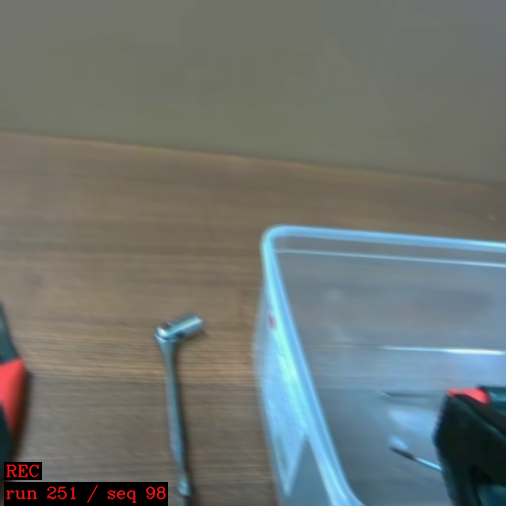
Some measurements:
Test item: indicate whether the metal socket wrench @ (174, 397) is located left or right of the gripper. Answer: left
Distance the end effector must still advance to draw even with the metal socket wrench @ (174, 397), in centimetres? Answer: 14.8
